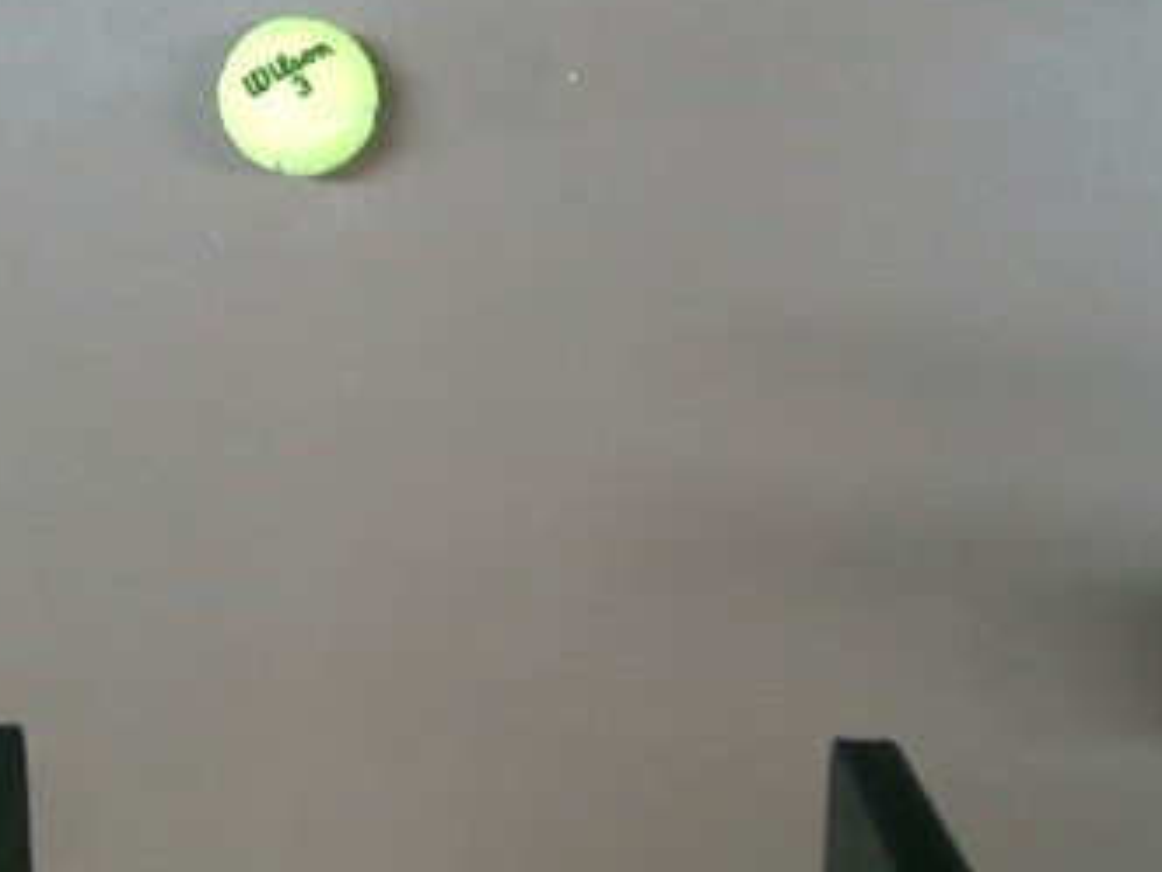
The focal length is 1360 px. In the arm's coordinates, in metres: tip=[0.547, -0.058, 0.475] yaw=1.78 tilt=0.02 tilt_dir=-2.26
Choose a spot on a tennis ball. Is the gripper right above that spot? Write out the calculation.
Tennis ball: pixel (299, 92)
Going straight down, the gripper lands at: (505, 357)
Gap right in the picture ≈ -0.083 m
Gap up in the picture ≈ 0.121 m
Picture right, in the arm's axes = (cos(yaw), sin(yaw)) = (cos(1.78), sin(1.78)) = (-0.208, 0.978)
Picture up, in the arm's axes = (-sin(yaw), cos(yaw)) = (-0.978, -0.208)
Move = gap right × picture right + gap up × picture up = -0.083 × (-0.208, 0.978) + 0.121 × (-0.978, -0.208) = (-0.101, -0.106) m
New position = tip + move = (0.547, -0.058) + (-0.101, -0.106) = (0.446, -0.164) m
Length of the move = √((-0.101)² + (-0.106)²) = 0.146 m
Lined up (within 0.02 m)? 0.146 ≥ 0.02, so no
